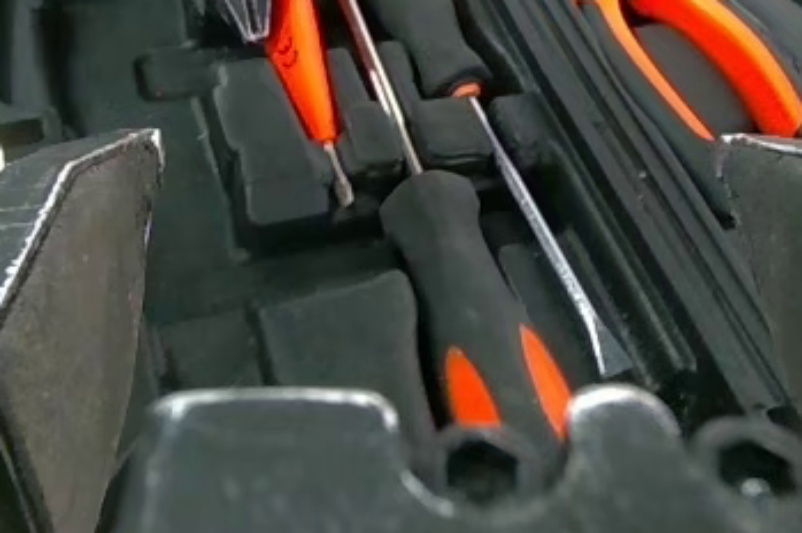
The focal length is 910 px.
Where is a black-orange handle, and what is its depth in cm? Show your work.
Location: (497, 373)
Edge pixels: (423, 342), (516, 297)
Span in the image = √((516 - 423)² + (342 - 297)²) = 103 px
True span ≈ 2.3 cm
Distance from the camera = focal length · true span / span in the image = 910 · 2.3 / 103 = 20.3 cm
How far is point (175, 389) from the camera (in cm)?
18.3
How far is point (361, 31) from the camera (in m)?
0.26
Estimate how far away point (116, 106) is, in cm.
24.3
